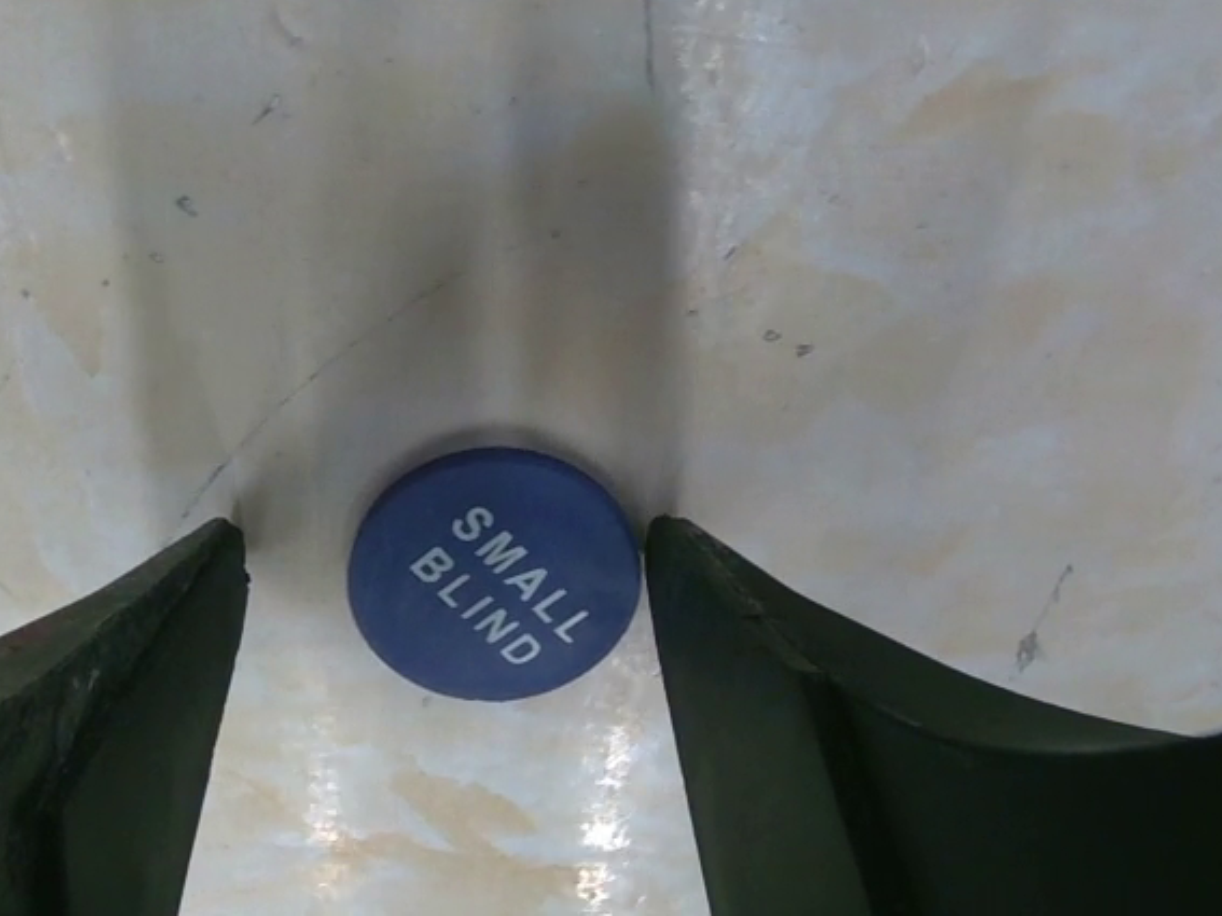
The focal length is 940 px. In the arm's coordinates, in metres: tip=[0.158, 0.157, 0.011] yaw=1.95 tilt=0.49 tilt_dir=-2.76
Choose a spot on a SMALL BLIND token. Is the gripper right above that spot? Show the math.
SMALL BLIND token: at (496, 572)
Where the gripper would land: (450, 533)
Error right in the image ~ 0.008 m
Error up in the image ~ -0.005 m
Image right, in the arm's axes = (cos(yaw), sin(yaw)) = (cos(1.95), sin(1.95)) = (-0.370, 0.929)
Image up, in the arm's axes = (-sin(yaw), cos(yaw)) = (-0.929, -0.370)
Move = error right * image right + error up * image up = 0.008 * (-0.370, 0.929) + (-0.005) * (-0.929, -0.370) = (0.002, 0.009) m
New position = tip + move = (0.158, 0.157) + (0.002, 0.009) = (0.160, 0.166) m
Length of the move = sqrt(0.002**2 + 0.009**2) = 0.009 m
Lined up (within 0.02 m)? 0.009 < 0.02, so yes
